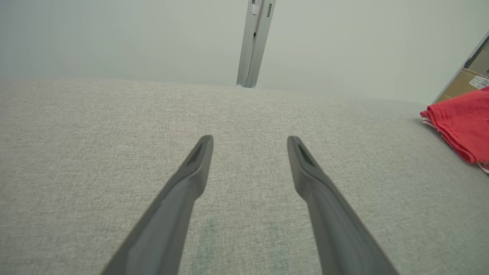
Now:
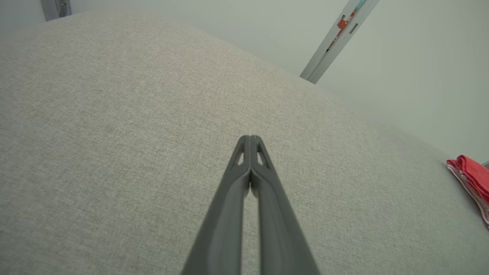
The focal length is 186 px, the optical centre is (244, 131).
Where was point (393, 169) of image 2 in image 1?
[371, 167]
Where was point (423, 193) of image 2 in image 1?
[416, 179]
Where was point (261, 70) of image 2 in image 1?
[163, 103]
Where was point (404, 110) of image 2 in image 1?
[351, 72]
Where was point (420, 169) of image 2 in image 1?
[397, 144]
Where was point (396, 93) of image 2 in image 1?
[338, 60]
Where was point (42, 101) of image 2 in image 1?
out of view
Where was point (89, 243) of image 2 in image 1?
out of view
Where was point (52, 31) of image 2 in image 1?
out of view
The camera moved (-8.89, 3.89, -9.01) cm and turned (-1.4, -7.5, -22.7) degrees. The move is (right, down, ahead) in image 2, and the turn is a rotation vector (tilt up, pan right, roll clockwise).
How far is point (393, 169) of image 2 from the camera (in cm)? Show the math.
Same point in image 1: (371, 167)
Lens distortion: small
Corrected for the turn = (371, 167) rotated by (1.4, 7.5, 22.7) degrees = (382, 221)
Disparity in y = 221 − 169 = 52 px
Pixels from centre = 221 − 131 = 90 px
Depth = (focal length × move down − pixels from centre × move ahead) / disparity = (186 × 3.89 − 90 × (-9.01)) / 52 = (723.54 − (-810.9)) / 52 = 1534.44 / 52 = 29.5 cm
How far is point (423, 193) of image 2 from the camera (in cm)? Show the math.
Same point in image 1: (416, 179)
Lens distortion: too large to triangulate
Depth ≈ 28.8 cm
